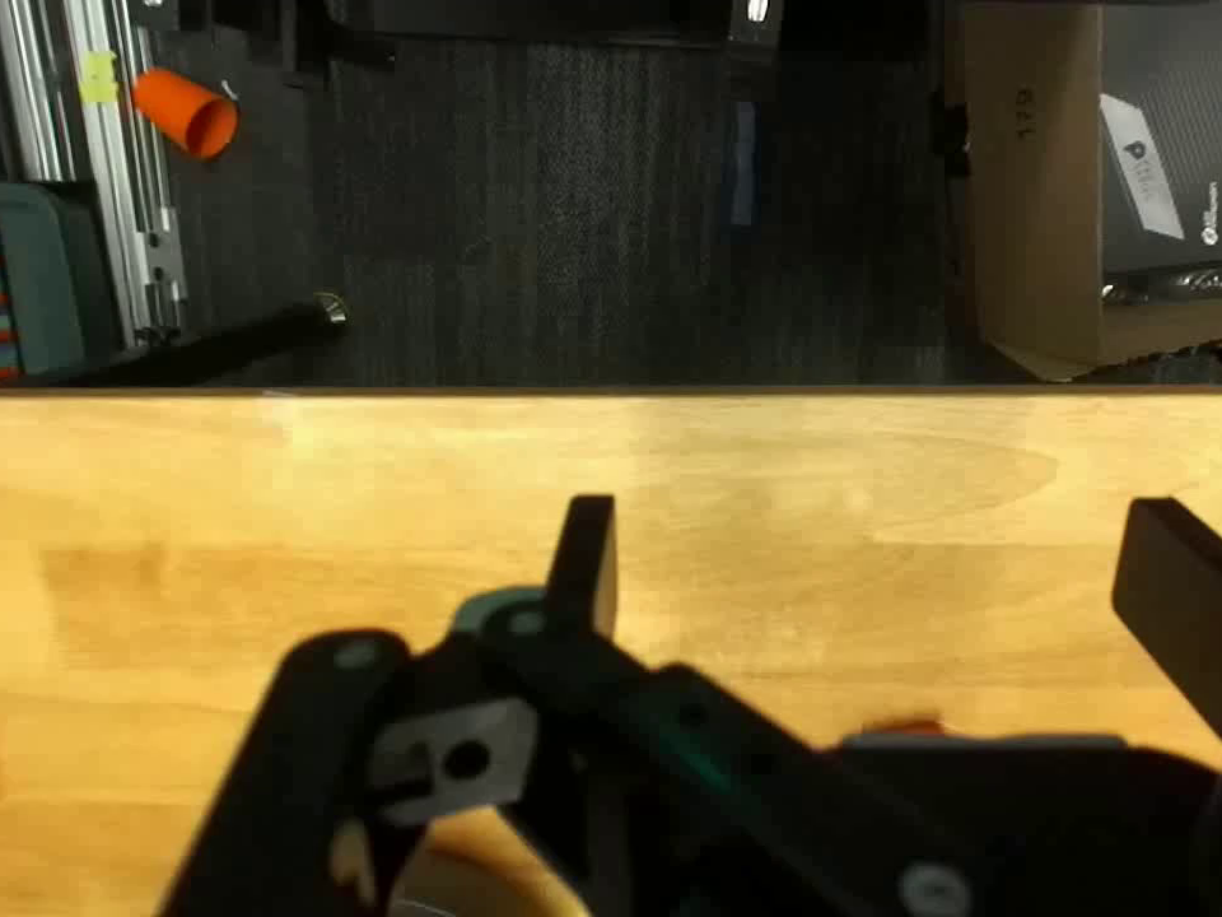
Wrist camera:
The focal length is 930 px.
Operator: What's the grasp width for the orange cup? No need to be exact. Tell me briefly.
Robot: That'd be about 70 millimeters.
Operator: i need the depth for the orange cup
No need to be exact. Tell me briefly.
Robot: It's about 1031 millimeters away.
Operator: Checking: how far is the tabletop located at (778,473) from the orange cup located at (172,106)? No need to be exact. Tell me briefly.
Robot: They're about 952 millimeters apart.
